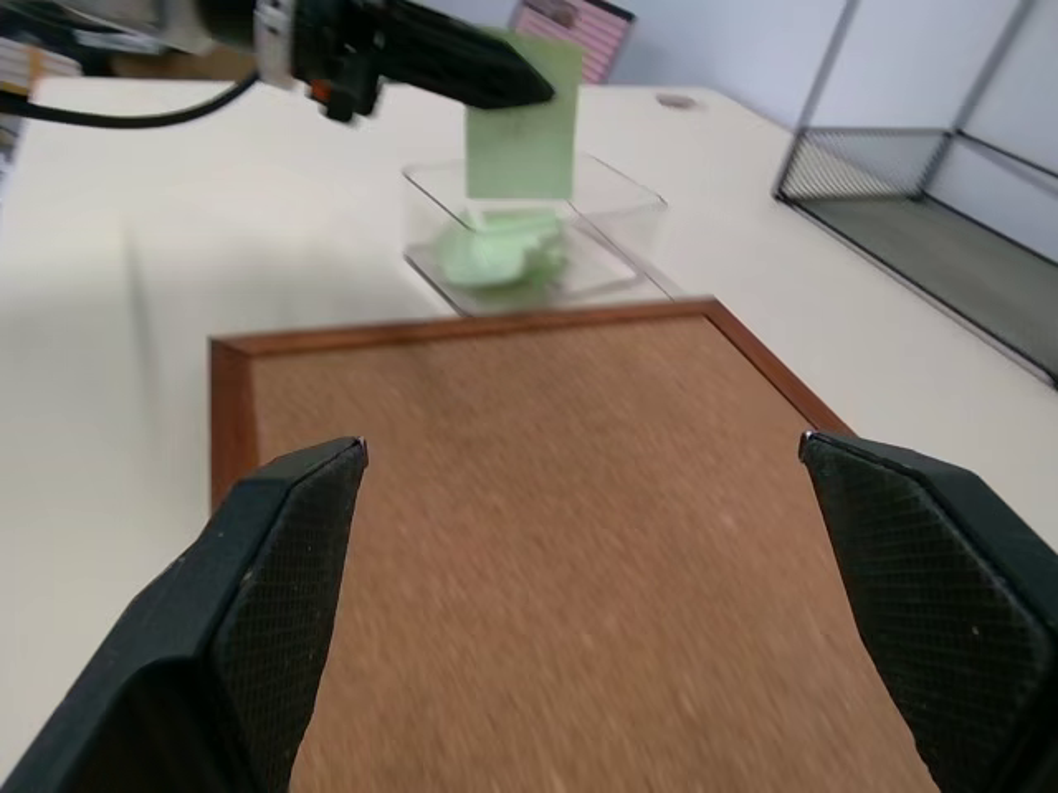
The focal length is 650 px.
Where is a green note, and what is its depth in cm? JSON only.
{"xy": [519, 149], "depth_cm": 29.3}
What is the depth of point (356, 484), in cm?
9.9
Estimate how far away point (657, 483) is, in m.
0.274
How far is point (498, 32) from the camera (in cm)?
26.1
